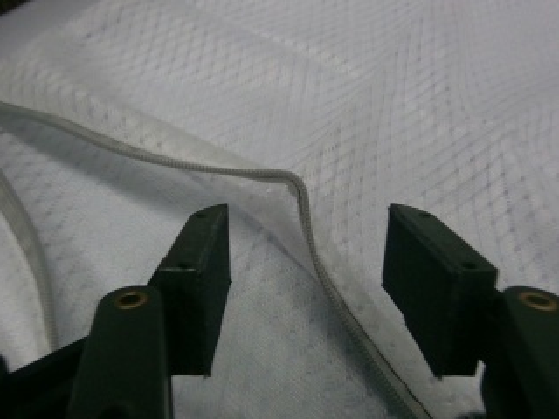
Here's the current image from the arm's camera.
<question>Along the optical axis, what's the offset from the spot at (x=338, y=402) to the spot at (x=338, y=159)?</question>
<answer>4.4 centimeters</answer>
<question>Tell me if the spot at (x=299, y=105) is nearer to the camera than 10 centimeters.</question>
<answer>no</answer>
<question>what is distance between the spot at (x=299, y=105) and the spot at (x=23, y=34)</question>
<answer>13.7 centimeters</answer>
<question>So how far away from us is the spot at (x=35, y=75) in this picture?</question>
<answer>16.1 centimeters</answer>
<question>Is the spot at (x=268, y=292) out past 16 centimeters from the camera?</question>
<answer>no</answer>
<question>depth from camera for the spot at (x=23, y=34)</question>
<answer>17.7 centimeters</answer>
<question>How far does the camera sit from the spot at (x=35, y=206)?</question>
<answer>12.7 centimeters</answer>
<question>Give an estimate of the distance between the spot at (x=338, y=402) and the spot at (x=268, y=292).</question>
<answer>3.6 centimeters</answer>
